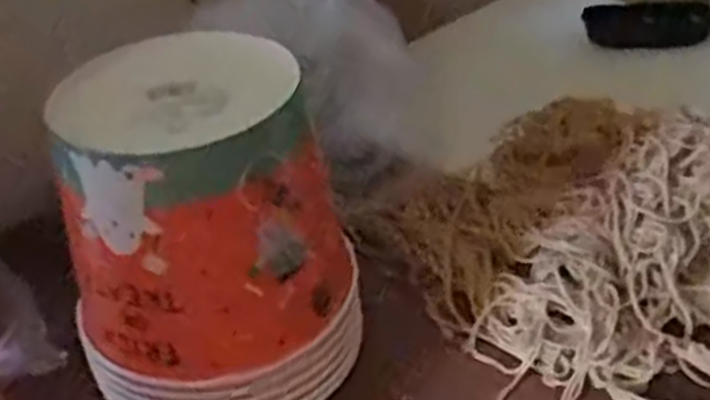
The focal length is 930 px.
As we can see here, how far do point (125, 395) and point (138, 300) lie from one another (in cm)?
8.4

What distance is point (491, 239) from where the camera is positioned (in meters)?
0.597

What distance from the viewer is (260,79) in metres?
0.509

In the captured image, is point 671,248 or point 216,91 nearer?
point 216,91

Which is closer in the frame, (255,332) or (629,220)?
(255,332)

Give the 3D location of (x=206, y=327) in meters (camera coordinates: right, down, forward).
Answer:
(-0.076, 0.065, 0.470)

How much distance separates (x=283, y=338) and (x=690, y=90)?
672 mm

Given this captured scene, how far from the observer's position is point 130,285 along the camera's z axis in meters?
0.462

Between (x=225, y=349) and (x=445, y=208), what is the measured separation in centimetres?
21.6

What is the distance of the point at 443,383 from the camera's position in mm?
541

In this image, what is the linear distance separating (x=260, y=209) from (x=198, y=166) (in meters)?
0.041

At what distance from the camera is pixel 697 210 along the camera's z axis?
589 millimetres

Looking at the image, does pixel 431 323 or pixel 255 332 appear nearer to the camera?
pixel 255 332

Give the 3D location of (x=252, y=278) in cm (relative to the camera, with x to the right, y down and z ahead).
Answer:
(-5.1, 3.9, 46.3)

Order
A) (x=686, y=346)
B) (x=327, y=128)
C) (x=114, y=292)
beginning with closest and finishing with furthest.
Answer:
(x=114, y=292) < (x=686, y=346) < (x=327, y=128)

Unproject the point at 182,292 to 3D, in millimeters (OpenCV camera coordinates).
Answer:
(-86, 46, 459)

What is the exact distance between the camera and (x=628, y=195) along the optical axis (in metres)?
0.592

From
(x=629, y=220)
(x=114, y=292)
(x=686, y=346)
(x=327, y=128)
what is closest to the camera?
(x=114, y=292)

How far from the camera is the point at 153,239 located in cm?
44.6

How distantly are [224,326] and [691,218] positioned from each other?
0.303m

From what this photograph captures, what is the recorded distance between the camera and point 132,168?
1.405ft

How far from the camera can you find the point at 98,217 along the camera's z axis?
0.449 metres

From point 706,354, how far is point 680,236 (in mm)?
80
